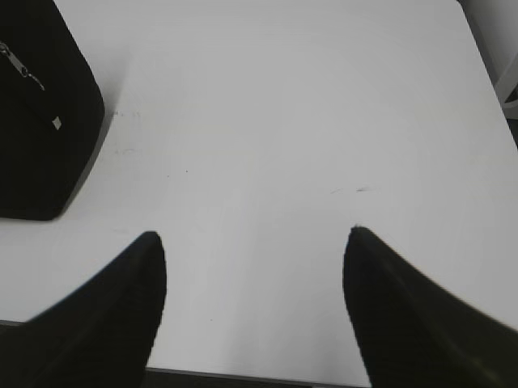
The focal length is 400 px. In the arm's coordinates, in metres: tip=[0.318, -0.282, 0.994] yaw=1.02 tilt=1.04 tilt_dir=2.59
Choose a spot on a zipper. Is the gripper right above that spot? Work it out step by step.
Zipper: pixel (22, 68)
Where the gripper would land: (253, 384)
Gap right in the picture ≈ -0.182 m
Gap up in the picture ≈ 0.212 m
Picture right, in the arm's axes = (cos(yaw), sin(yaw)) = (cos(1.02), sin(1.02)) = (0.523, 0.852)
Picture up, in the arm's axes = (-sin(yaw), cos(yaw)) = (-0.852, 0.523)
Move = gap right × picture right + gap up × picture up = -0.182 × (0.523, 0.852) + 0.212 × (-0.852, 0.523) = (-0.276, -0.044) m
Goal = tip + move = (0.318, -0.282) + (-0.276, -0.044) = (0.042, -0.326) m
Distance to move = √((-0.276)² + (-0.044)²) = 0.279 m
Lined up (within 0.02 m)? 0.279 ≥ 0.02, so no
